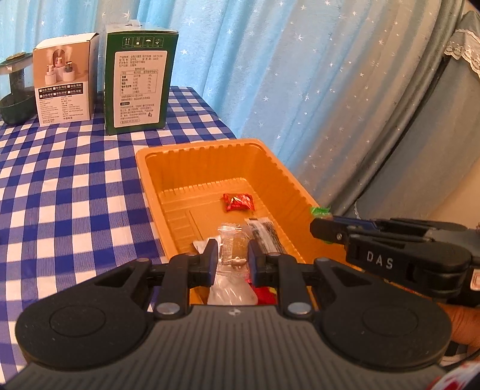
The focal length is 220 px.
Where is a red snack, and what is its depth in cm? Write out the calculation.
Position in the image: (234, 201)
Edges: (225, 202), (253, 201)
Size in the image = sqrt((253 - 225)**2 + (202 - 201)**2) = 28 px
Physical size ~ 4.3 cm
Depth = focal length * physical size / size in the image = 220 * 4.3 / 28 = 33.8 cm
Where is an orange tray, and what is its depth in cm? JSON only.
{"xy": [185, 180], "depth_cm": 34.1}
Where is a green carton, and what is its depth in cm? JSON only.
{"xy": [139, 53], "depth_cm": 30.3}
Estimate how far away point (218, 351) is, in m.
0.044
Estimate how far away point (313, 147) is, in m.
1.075
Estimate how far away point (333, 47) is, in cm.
64.9
